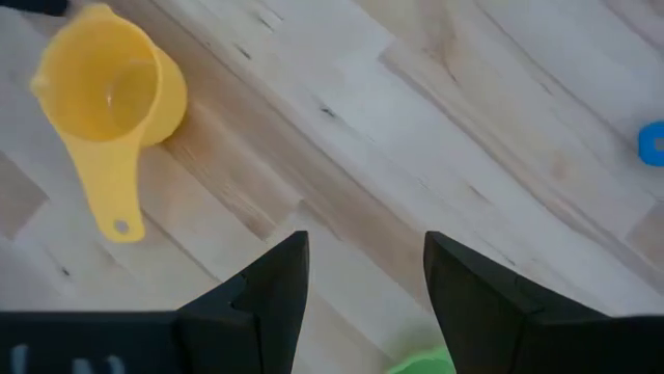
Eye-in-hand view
Along the gripper's forward direction, how far do the fingertips have left to the yellow cup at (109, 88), in inches? Digits only. -> 6.5
Align with the yellow cup: left or right? -> left
Relative to the claw's center line in the wrist camera, how far up or down is the yellow cup, in inches? Digits only. Positive means down. -> -1.5
